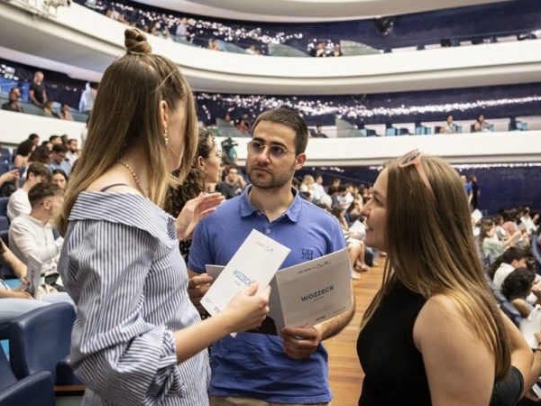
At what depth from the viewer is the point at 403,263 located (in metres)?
1.21

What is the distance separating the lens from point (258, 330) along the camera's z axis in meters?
1.60

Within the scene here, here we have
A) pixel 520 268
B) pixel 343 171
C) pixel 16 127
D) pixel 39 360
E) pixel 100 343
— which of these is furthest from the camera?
pixel 343 171

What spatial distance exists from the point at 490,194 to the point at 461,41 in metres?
4.74

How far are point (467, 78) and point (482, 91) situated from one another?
1.15 meters

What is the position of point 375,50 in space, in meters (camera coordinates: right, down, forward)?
(3.33, -4.85, 17.11)

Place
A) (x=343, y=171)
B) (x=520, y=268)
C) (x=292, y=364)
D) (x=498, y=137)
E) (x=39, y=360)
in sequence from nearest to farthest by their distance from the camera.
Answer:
(x=292, y=364) → (x=39, y=360) → (x=520, y=268) → (x=498, y=137) → (x=343, y=171)

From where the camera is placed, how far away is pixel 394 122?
18.1 m

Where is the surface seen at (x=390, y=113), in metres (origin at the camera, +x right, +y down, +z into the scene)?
(4.06, -3.03, 18.20)

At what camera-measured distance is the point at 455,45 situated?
16.0 m

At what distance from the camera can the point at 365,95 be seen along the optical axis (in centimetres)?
1866

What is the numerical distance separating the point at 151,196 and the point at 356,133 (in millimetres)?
16174

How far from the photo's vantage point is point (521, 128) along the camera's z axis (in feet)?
48.9

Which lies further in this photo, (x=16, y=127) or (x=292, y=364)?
(x=16, y=127)

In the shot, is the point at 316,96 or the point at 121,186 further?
the point at 316,96

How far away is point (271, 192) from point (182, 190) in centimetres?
64

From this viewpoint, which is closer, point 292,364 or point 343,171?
point 292,364

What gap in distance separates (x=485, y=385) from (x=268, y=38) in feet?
63.7

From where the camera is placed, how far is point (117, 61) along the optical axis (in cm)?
110

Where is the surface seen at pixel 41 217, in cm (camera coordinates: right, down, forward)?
(-164, 11, 389)

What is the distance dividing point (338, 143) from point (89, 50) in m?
7.89

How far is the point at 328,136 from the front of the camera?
55.6 ft

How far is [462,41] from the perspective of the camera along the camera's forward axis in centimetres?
1617
